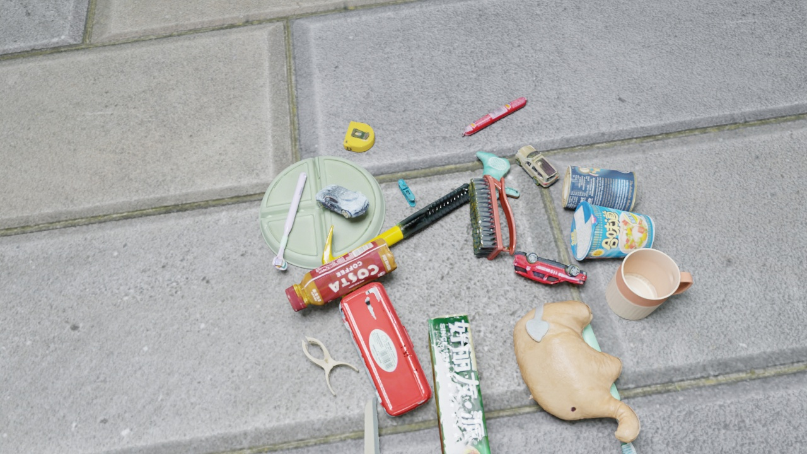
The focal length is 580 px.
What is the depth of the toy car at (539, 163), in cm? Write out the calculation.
Edge pixels: (520, 148), (553, 183)
True size ≈ 8.8 cm
Size in the image = √((553 - 520)² + (183 - 148)²) = 48 px
Depth = focal length · true size / size in the image = 580 · 8.8 / 48 = 106.3 cm
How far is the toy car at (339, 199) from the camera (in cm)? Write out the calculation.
Edge pixels: (316, 193), (367, 210)
True size ≈ 9.1 cm
Size in the image = √((367 - 316)² + (210 - 193)²) = 54 px
Depth = focal length · true size / size in the image = 580 · 9.1 / 54 = 97.7 cm
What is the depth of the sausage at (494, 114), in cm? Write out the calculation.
Edge pixels: (463, 133), (526, 98)
True size ≈ 13.8 cm
Size in the image = √((526 - 463)² + (133 - 98)²) = 72 px
Depth = focal length · true size / size in the image = 580 · 13.8 / 72 = 111.2 cm
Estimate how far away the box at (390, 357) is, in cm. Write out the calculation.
Edge pixels: (358, 288), (412, 409)
True size ≈ 20.7 cm
Size in the image = √((412 - 358)² + (409 - 288)²) = 133 px
Depth = focal length · true size / size in the image = 580 · 20.7 / 133 = 90.3 cm
